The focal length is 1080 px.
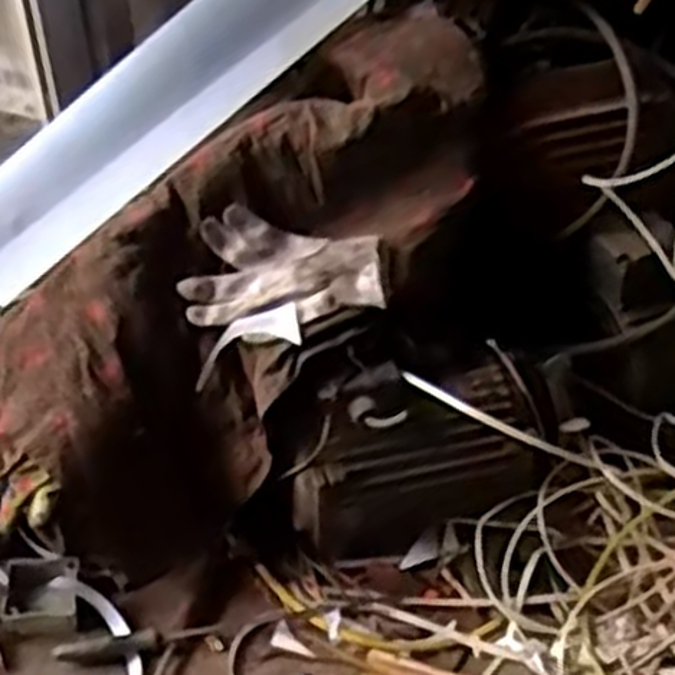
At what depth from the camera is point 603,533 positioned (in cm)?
112.3

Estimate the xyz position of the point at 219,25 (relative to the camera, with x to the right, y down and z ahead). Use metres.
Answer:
(-0.127, -0.333, 1.164)

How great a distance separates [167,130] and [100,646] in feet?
1.670

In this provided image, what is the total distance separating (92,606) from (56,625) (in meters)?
0.039

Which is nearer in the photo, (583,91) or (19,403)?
(19,403)

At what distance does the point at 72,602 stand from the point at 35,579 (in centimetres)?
5.1

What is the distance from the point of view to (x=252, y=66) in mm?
1114

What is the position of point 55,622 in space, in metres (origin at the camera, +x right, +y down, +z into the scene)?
(-0.273, 0.276, 1.022)

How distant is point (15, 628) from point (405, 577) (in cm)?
38.6

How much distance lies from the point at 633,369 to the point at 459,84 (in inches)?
13.44

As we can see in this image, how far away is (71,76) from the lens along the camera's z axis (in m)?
1.306

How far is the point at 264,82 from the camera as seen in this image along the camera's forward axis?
1.139 meters

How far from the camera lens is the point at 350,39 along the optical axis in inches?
45.12

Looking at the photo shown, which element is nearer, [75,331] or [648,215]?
[75,331]

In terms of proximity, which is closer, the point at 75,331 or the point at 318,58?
the point at 75,331

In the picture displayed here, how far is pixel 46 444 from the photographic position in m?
0.934

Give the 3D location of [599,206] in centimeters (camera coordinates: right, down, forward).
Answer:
(26.6, -13.3, 113.8)

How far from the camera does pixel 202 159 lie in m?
1.043

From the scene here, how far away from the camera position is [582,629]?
1.012 metres

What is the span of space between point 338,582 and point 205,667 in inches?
6.09

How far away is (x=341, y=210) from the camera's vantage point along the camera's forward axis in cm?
105.8
